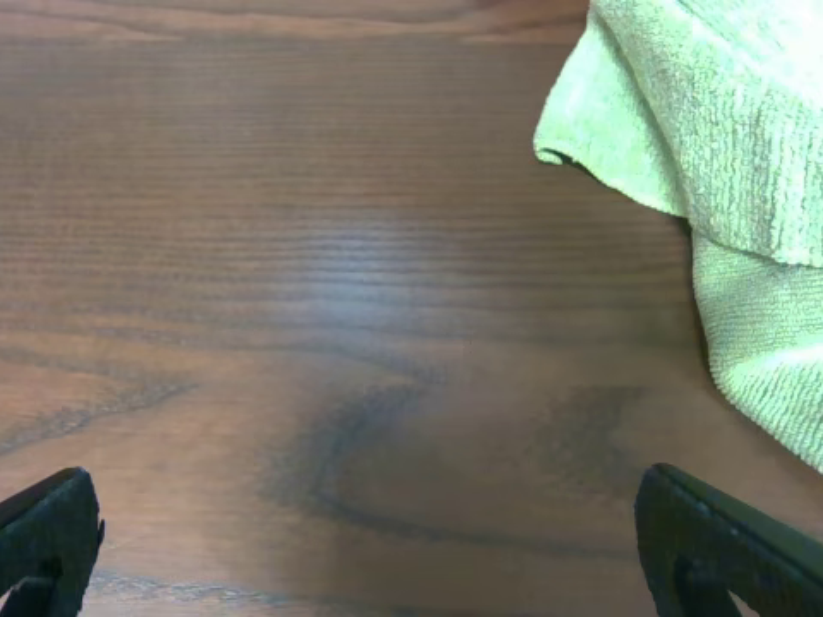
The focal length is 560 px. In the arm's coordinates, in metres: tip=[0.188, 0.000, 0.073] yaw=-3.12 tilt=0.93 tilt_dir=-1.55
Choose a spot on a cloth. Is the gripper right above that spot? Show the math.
Cloth: pixel (731, 101)
Where the gripper would land: (357, 553)
Offset right in the image ≈ 0.119 m
Offset up in the image ≈ 0.127 m
Image right, in the arm's axes = (cos(yaw), sin(yaw)) = (cos(-3.12), sin(-3.12)) = (-1.000, -0.022)
Image up, in the arm's axes = (-sin(yaw), cos(yaw)) = (0.022, -1.000)
Move = offset right × image right + offset up × image up = 0.119 × (-1.000, -0.022) + 0.127 × (0.022, -1.000) = (-0.116, -0.130) m
Target = tip + move = (0.188, 0.000) + (-0.116, -0.130) = (0.072, -0.130) m
Length of the move = √((-0.116)² + (-0.130)²) = 0.174 m
Lined up (within 0.02 m)? 0.174 ≥ 0.02, so no
